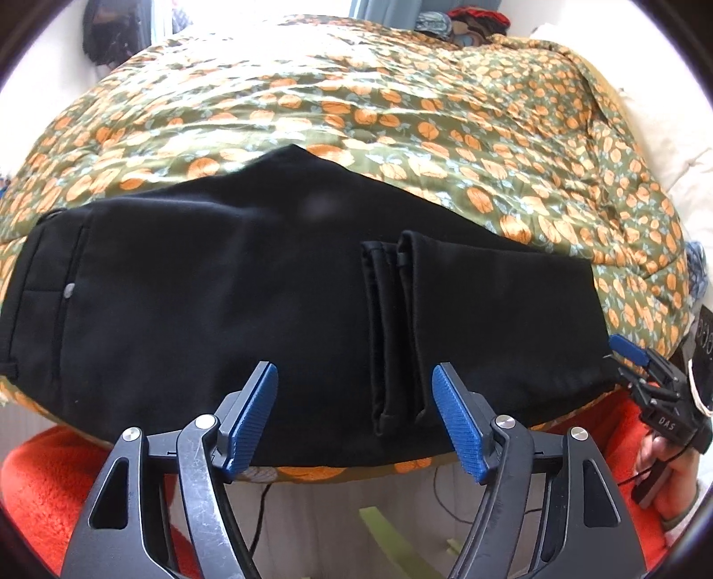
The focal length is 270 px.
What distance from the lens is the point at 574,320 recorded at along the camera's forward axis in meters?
0.223

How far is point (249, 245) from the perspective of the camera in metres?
0.184

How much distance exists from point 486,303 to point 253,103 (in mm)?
388

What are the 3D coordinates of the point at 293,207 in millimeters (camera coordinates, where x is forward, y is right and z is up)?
(200, -46, 67)

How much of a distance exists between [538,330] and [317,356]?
194 mm

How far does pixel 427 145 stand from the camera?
0.349 m

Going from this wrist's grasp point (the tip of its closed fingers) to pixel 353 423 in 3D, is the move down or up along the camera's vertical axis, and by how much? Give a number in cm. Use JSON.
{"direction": "down", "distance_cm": 4.3}

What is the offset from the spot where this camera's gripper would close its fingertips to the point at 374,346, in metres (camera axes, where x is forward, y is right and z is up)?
(0.043, 0.013, 0.002)

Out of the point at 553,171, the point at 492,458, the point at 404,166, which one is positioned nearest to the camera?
the point at 492,458

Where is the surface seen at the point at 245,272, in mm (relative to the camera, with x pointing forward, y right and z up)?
(174, -73, 16)

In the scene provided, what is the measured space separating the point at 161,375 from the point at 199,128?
1.018 feet

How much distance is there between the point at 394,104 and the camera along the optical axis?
0.385m

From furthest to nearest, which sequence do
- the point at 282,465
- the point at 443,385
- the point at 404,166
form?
the point at 404,166, the point at 282,465, the point at 443,385

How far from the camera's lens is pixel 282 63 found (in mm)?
408

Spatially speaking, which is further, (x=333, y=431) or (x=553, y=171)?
(x=553, y=171)

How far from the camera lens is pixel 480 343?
0.187m

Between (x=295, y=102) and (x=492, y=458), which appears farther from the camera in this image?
(x=295, y=102)

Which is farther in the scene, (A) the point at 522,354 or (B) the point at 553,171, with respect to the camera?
(B) the point at 553,171

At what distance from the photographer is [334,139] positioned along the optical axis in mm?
292

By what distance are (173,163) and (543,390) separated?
417 mm

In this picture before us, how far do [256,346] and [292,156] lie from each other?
0.156 meters

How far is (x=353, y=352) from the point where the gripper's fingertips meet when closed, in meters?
0.040

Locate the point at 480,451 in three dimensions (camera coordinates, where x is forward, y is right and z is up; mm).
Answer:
(64, 36, -45)

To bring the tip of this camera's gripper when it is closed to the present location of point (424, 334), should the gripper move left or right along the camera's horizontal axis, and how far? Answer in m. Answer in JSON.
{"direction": "right", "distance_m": 0.045}

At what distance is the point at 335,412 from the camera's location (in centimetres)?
15.4

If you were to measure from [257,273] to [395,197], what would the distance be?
0.405 ft

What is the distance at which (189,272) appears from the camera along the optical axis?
16.3cm
